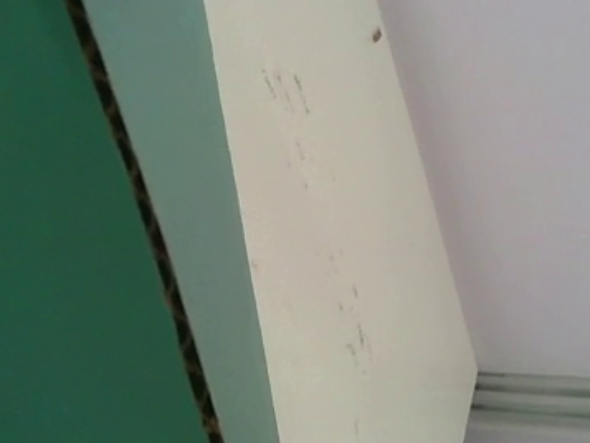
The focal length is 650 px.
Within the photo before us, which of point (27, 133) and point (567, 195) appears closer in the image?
point (27, 133)

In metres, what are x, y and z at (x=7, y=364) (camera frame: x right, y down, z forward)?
(-0.060, 0.030, 0.130)

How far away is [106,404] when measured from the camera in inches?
4.99

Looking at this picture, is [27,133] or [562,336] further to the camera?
[562,336]

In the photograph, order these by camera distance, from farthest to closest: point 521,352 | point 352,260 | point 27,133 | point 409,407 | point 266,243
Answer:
point 521,352
point 409,407
point 352,260
point 266,243
point 27,133

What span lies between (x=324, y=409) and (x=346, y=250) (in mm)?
87

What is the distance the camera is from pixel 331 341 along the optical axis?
33.8cm

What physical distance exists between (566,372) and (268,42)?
378 millimetres

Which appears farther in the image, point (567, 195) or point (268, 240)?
point (567, 195)

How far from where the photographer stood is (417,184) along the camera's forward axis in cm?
47.0

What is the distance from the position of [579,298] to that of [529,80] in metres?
0.174

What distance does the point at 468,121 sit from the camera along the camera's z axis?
16.55 inches

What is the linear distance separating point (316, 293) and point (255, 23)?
133 mm

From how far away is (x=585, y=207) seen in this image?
0.424 m

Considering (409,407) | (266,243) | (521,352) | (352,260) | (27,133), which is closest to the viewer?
(27,133)

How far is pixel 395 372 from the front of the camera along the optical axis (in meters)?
0.418

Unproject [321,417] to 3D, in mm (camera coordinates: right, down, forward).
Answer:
(13, 99, 324)

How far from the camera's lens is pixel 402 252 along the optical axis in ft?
1.443

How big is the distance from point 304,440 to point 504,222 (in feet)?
0.757

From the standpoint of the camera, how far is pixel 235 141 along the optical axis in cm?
26.9

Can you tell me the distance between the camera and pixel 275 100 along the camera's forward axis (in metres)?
0.300

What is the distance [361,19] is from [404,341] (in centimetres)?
20.7

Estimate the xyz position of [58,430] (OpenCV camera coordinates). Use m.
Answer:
(-0.050, 0.044, 0.131)
